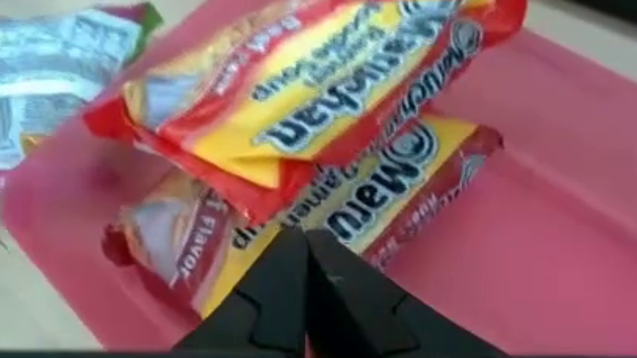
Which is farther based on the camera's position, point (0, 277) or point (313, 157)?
point (0, 277)

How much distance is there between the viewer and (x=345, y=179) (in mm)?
195

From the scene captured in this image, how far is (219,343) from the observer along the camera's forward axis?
0.197ft

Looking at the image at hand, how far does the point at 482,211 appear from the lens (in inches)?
9.48

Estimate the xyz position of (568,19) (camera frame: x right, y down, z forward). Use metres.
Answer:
(0.132, -0.085, 0.286)

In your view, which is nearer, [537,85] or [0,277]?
[0,277]

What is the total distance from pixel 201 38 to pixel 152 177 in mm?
75

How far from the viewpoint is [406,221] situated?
191mm

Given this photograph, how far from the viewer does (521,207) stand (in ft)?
0.791

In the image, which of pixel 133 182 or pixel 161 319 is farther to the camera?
pixel 133 182

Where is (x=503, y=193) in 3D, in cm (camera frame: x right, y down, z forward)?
(8.3, 0.6, 24.4)

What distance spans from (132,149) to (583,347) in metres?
0.207

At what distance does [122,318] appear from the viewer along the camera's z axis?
0.664ft

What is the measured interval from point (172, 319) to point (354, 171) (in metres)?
0.099

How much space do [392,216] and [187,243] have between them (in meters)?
0.076

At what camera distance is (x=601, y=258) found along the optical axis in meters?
0.231

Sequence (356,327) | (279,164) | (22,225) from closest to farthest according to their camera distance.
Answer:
1. (356,327)
2. (279,164)
3. (22,225)

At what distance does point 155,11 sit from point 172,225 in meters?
0.150

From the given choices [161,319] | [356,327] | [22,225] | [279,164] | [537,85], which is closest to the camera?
[356,327]

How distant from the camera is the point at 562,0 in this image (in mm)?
292

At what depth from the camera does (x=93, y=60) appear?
242 mm

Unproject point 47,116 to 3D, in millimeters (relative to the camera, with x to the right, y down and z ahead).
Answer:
(-129, -30, 228)

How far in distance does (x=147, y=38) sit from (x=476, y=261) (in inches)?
8.47
